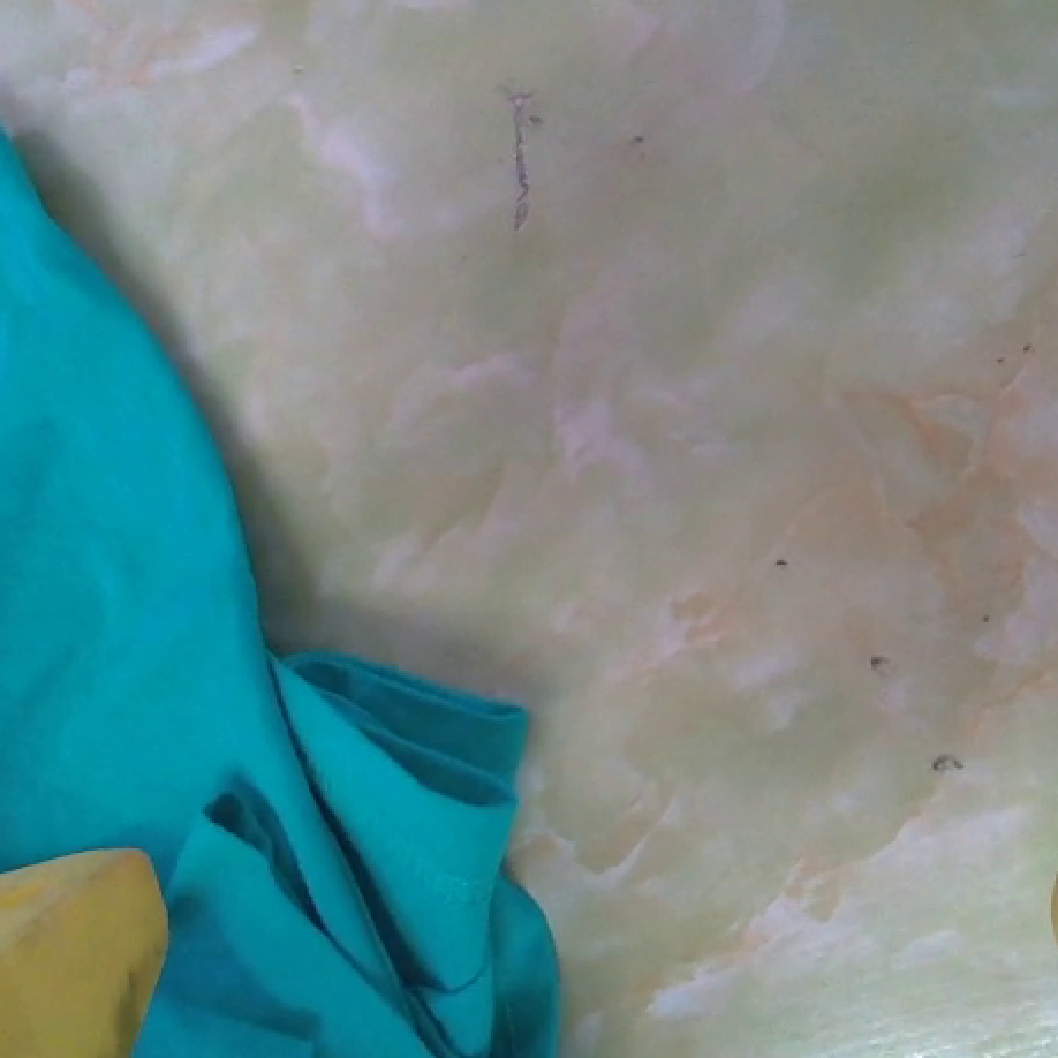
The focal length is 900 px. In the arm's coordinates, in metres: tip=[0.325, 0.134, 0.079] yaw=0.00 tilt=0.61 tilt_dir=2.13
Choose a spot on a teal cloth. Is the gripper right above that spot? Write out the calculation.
Teal cloth: pixel (67, 688)
Going straight down, the gripper lands at: (738, 770)
Gap right in the picture ≈ -0.142 m
Gap up in the picture ≈ 0.014 m
Picture right, in the arm's axes = (cos(yaw), sin(yaw)) = (cos(0.00), sin(0.00)) = (1.000, 0.000)
Picture up, in the arm's axes = (-sin(yaw), cos(yaw)) = (0.000, 1.000)
Move = gap right * picture right + gap up * picture up = -0.142 * (1.000, 0.000) + 0.014 * (0.000, 1.000) = (-0.142, 0.014) m
New position = tip + move = (0.325, 0.134) + (-0.142, 0.014) = (0.183, 0.148) m
Length of the move = sqrt((-0.142)^2 + 0.014^2) = 0.143 m
Lined up (within 0.02 m)? 0.143 >= 0.02, so no
